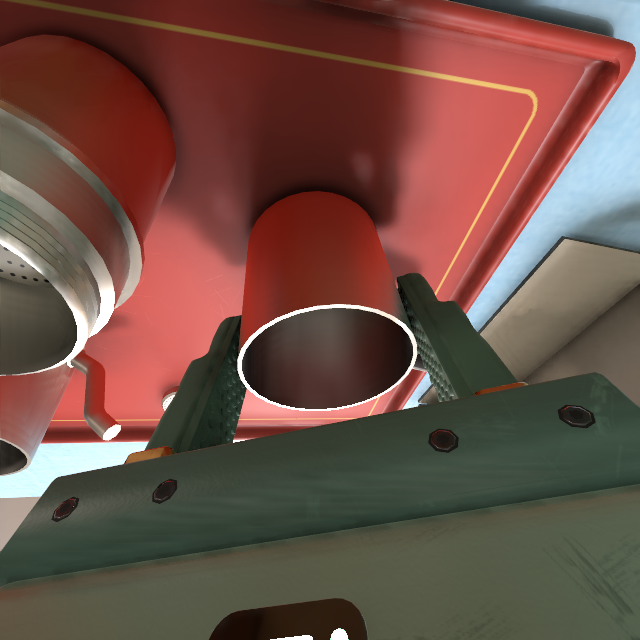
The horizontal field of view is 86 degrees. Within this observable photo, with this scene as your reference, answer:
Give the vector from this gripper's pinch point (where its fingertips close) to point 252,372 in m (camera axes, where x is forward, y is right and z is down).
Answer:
(-0.011, -0.029, 0.024)

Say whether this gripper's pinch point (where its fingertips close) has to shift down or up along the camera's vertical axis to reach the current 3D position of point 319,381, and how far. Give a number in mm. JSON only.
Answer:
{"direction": "down", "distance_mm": 32}

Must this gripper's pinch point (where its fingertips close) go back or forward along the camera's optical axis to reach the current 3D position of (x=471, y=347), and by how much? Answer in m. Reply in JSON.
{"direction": "back", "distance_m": 0.060}

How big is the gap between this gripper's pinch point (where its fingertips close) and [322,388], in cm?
3.6

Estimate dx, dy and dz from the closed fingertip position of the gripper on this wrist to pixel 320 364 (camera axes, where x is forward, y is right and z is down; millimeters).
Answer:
(18, -1, 24)

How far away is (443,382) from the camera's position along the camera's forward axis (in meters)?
0.091

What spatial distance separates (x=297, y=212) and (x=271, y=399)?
8.0cm

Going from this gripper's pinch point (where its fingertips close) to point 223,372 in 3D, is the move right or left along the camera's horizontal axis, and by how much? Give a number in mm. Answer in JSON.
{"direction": "left", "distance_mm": 35}

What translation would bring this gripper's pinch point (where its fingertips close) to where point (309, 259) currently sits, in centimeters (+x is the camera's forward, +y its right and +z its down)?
(-3.1, -0.5, -1.9)

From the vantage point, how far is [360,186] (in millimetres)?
160

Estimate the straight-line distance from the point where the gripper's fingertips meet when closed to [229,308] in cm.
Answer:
8.2

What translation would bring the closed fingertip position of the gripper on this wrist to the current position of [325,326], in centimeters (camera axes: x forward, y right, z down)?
(3.5, 0.2, 0.6)

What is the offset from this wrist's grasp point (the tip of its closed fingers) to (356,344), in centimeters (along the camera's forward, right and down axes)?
(2.0, 1.7, 1.5)

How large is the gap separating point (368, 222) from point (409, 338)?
6.0 centimetres

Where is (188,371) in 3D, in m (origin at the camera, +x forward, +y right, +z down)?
(0.121, -0.046, 0.018)

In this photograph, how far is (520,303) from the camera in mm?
236

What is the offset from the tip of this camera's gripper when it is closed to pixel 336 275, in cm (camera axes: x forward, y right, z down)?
(-3.7, 0.4, -1.3)

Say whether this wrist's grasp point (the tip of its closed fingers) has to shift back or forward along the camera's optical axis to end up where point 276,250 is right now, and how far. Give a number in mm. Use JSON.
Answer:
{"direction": "back", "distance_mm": 20}

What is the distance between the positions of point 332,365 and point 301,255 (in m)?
0.066

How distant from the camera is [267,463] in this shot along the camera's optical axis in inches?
2.44
